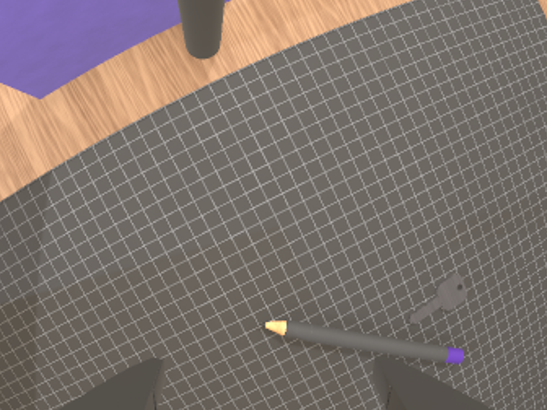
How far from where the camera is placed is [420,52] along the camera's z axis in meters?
0.234

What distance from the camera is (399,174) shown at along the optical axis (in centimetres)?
23.7

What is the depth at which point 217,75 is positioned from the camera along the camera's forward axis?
3.594 ft

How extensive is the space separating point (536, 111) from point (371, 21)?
0.394 feet

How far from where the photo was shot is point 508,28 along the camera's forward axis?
0.242 meters

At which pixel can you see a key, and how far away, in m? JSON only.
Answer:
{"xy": [443, 298], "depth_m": 0.243}

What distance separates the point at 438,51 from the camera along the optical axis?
9.28 inches

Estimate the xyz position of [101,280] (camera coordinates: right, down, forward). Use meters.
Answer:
(-0.089, 0.038, 0.218)

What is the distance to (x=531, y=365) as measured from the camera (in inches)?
10.31

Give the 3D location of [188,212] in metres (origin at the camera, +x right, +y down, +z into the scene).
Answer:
(-0.043, 0.003, 0.222)

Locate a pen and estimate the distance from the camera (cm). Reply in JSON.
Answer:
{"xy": [365, 342], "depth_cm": 23.1}

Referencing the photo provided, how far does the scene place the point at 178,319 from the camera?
0.225 metres

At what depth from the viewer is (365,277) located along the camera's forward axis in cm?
23.8

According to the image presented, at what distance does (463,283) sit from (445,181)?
6.1 cm
